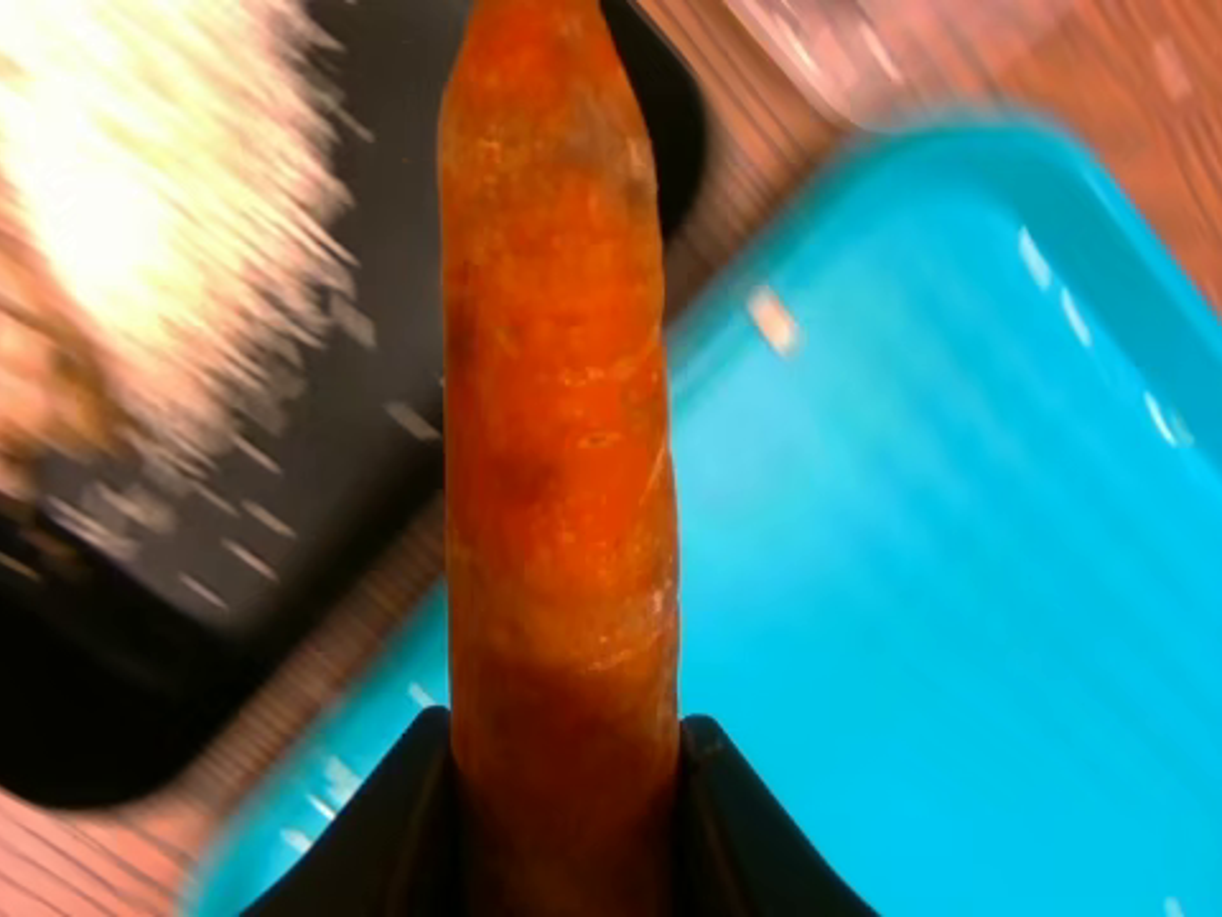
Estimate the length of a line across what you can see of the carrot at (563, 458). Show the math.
Real size: about 2.0 cm
Edge pixels: (446, 461), (667, 456)
Size in the image = sqrt((667 - 446)^2 + (461 - 456)^2) = 221 px
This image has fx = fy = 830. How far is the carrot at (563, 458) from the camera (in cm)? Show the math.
Depth = focal length * real size / size in the image = 830 * 2.0 / 221 = 7.5 cm
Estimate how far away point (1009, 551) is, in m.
0.223
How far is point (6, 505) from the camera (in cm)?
18.1
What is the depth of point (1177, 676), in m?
0.242
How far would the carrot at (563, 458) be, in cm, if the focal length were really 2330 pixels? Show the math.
Depth = focal length * real size / size in the image = 2330 * 2.0 / 221 = 21.1 cm
